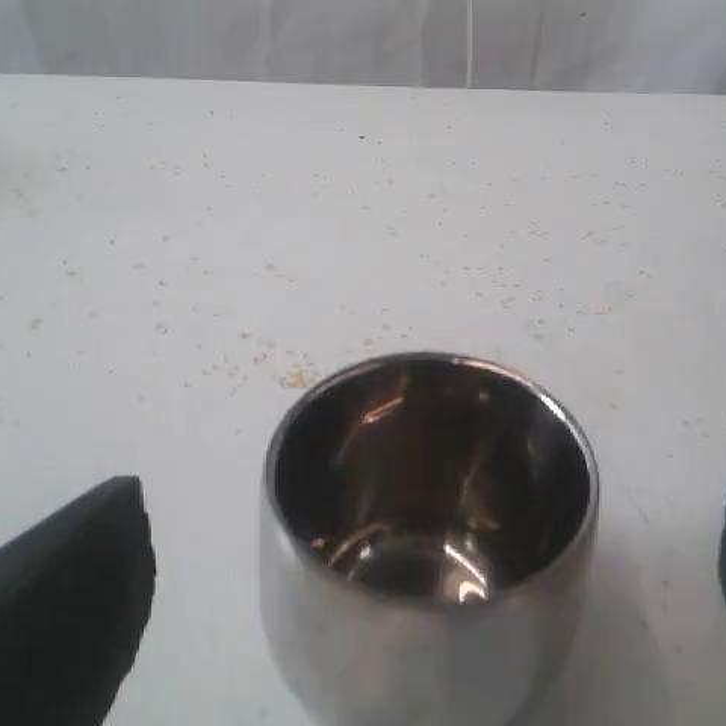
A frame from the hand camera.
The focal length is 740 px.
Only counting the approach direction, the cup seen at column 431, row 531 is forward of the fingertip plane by 73 mm.
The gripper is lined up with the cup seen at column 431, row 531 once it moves 1 mm to the left and 53 mm down.
